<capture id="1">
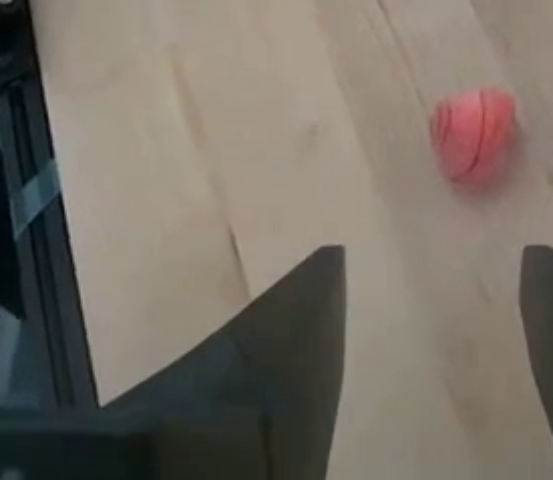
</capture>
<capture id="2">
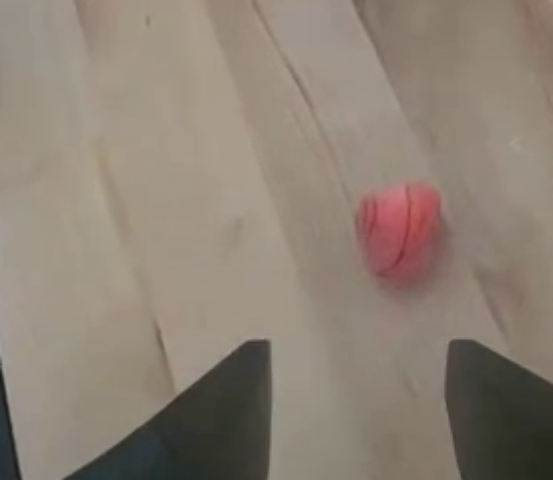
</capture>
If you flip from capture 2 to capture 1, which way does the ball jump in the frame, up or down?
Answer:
up
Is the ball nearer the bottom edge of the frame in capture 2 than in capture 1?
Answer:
yes
